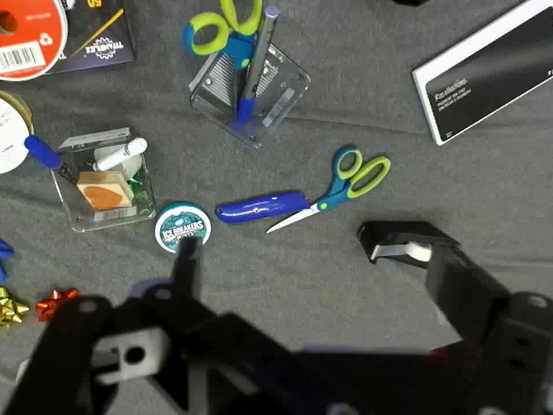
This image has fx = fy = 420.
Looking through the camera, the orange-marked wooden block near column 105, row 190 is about 0.48 m away.
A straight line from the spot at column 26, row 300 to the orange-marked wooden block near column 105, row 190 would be 0.26 m long.
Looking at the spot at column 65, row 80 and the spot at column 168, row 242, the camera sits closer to the spot at column 65, row 80.
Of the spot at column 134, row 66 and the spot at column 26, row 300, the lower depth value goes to the spot at column 134, row 66.
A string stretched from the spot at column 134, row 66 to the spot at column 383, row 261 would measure 0.51 m.
